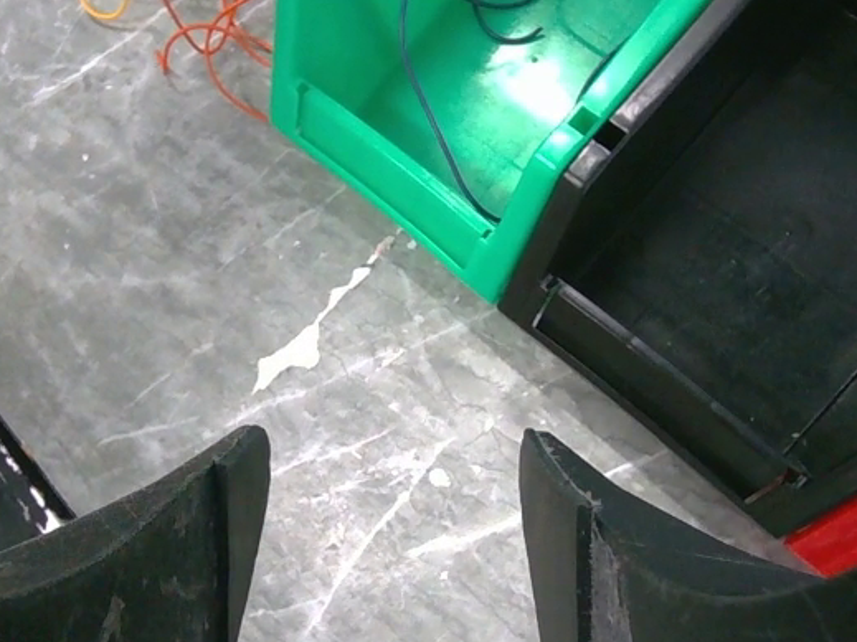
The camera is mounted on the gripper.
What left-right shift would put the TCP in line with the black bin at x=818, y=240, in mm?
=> right by 149 mm
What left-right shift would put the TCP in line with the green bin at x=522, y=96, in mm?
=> right by 47 mm
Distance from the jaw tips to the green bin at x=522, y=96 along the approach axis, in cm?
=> roughly 18.8 cm
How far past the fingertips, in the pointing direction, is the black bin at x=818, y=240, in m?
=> roughly 0.117 m
